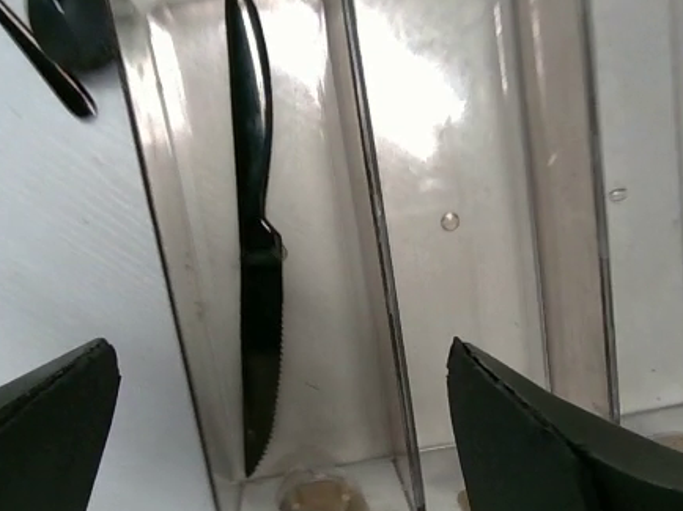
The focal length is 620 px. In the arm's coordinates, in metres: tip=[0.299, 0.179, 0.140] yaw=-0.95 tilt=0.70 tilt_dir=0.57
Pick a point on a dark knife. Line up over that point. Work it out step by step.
Dark knife: pixel (263, 252)
Going straight down, the gripper lands at: (282, 270)
Error right in the picture ≈ -0.008 m
Error up in the picture ≈ 0.008 m
Picture right, in the arm's axes = (cos(yaw), sin(yaw)) = (cos(-0.95), sin(-0.95)) = (0.582, -0.813)
Picture up, in the arm's axes = (-sin(yaw), cos(yaw)) = (0.813, 0.582)
Move = error right × picture right + error up × picture up = -0.008 × (0.582, -0.813) + 0.008 × (0.813, 0.582) = (0.002, 0.011) m
Goal = tip + move = (0.299, 0.179) + (0.002, 0.011) = (0.301, 0.190) m
Length of the move = √(0.002² + 0.011²) = 0.011 m
Lined up to begin with (within 0.02 m)? 0.011 < 0.02, so yes
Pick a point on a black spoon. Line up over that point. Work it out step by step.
Black spoon: pixel (66, 8)
Going straight down, the gripper lands at: (282, 270)
Error right in the picture ≈ -0.084 m
Error up in the picture ≈ 0.106 m
Picture right, in the arm's axes = (cos(yaw), sin(yaw)) = (cos(-0.95), sin(-0.95)) = (0.582, -0.813)
Picture up, in the arm's axes = (-sin(yaw), cos(yaw)) = (0.813, 0.582)
Move = error right × picture right + error up × picture up = -0.084 × (0.582, -0.813) + 0.106 × (0.813, 0.582) = (0.037, 0.130) m
Goal = tip + move = (0.299, 0.179) + (0.037, 0.130) = (0.336, 0.309) m
Length of the move = √(0.037² + 0.130²) = 0.135 m
Lined up to begin with (within 0.02 m)? 0.135 ≥ 0.02, so no
